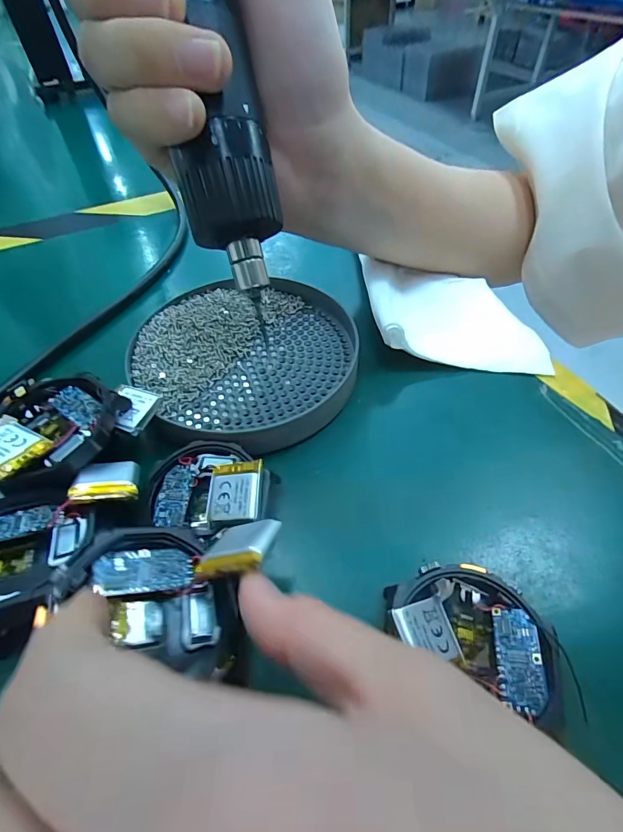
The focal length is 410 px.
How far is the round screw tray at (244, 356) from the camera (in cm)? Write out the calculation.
Endpoints: (126, 367), (358, 367)
True size: about 11.9 cm
Size in pixels = 358 - 126 = 232 px
Depth = focal length * true size / size in pixels = 410 * 11.9 / 232 = 21.0 cm
